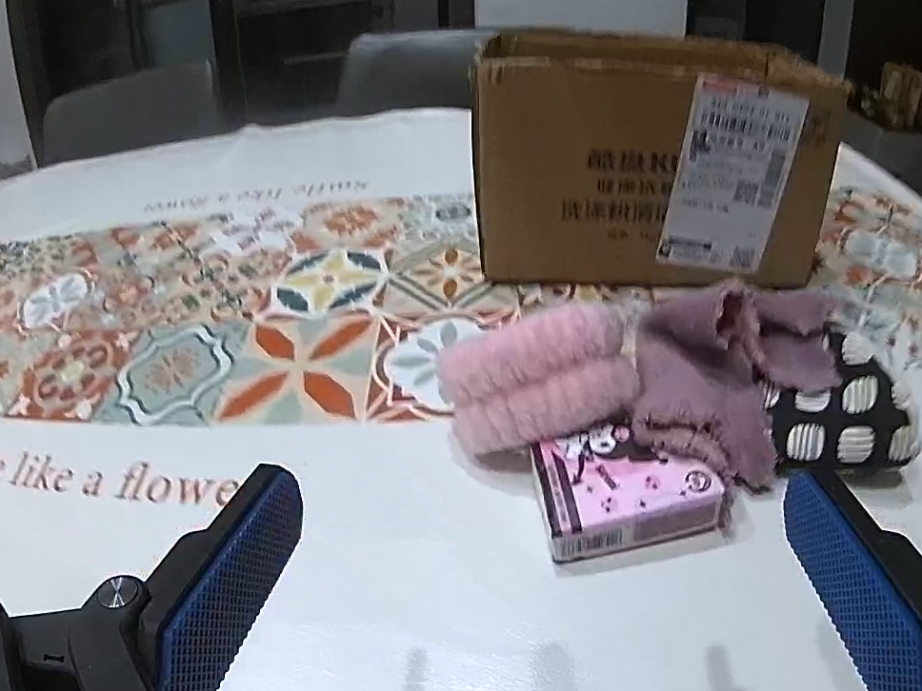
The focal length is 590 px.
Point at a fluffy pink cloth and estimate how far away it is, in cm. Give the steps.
Location: (578, 396)
Edge pixels: (457, 438), (637, 378)
Span in the image = √((637 − 457)² + (438 − 378)²) = 190 px
Actual span ≈ 8.3 cm
Distance from the camera = focal length × actual span ÷ span in the image = 590 × 8.3 ÷ 190 = 25.8 cm
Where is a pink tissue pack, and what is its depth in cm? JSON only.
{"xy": [610, 495], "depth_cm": 21.9}
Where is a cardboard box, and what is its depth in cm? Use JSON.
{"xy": [584, 134], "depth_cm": 33.1}
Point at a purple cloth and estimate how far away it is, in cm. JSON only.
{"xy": [705, 348], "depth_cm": 28.2}
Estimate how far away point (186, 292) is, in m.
0.388
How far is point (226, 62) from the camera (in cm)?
146.2
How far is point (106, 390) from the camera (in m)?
0.294
